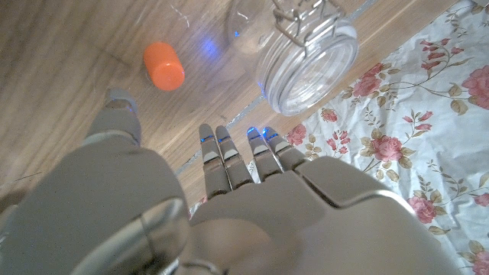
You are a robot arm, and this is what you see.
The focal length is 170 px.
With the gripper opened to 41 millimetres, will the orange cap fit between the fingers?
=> Yes.
